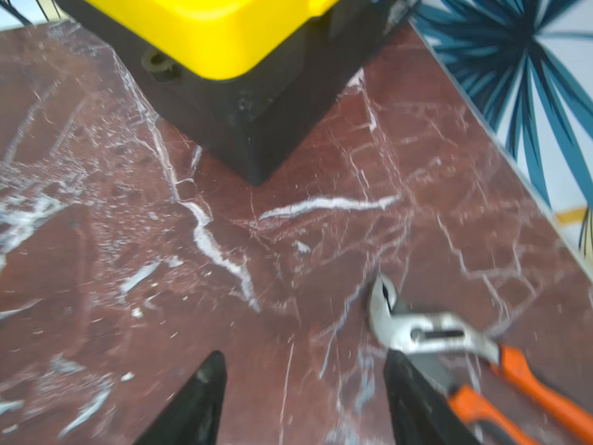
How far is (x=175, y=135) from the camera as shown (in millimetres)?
271

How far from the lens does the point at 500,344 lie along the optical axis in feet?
0.651

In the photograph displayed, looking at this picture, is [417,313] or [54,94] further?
[54,94]

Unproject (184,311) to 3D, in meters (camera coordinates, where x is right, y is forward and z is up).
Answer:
(-0.087, 0.210, -0.065)

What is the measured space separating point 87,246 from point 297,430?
8.51 inches

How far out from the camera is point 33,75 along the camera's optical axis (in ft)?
0.986

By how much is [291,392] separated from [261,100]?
0.597 ft

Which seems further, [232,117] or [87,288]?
[87,288]

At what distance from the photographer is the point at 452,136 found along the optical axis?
270mm

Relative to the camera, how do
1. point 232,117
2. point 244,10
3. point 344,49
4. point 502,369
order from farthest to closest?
point 344,49 > point 502,369 > point 232,117 > point 244,10

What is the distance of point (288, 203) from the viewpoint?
24.3 centimetres

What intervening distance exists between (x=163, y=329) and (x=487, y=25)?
0.454 m

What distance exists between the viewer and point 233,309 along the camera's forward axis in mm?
210

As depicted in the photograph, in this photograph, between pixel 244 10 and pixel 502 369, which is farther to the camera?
pixel 502 369

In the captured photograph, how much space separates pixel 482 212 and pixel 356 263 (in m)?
0.130

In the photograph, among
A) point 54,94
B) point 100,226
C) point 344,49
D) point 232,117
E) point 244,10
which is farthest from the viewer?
point 54,94

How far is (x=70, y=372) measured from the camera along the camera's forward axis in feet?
0.642

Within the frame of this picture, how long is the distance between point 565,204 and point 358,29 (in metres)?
0.281

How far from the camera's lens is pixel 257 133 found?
177 millimetres

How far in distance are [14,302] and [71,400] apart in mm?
89

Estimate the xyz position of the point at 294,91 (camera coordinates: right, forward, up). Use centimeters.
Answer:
(-0.1, 18.4, 8.7)

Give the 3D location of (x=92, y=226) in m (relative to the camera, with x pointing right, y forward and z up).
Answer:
(-0.178, 0.235, -0.003)

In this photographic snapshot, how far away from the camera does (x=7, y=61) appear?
30.9cm
